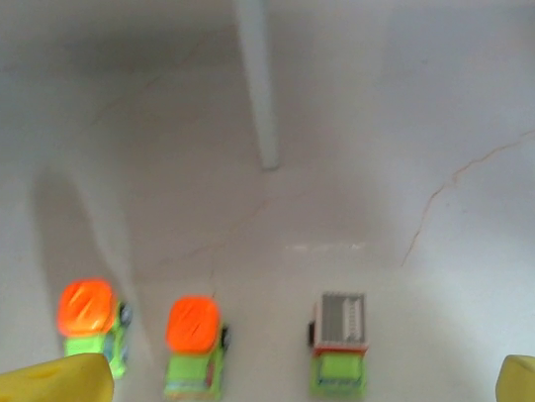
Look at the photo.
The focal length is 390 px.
So is the car at [94, 319] left of the fingers, or right of them?
1. right
2. left
-> 2
Measured only along the gripper's pointing direction, how far away from the fingertips is the car at [94, 319]?
1. 34.3cm
2. 17.5cm
3. 8.9cm
-> 3
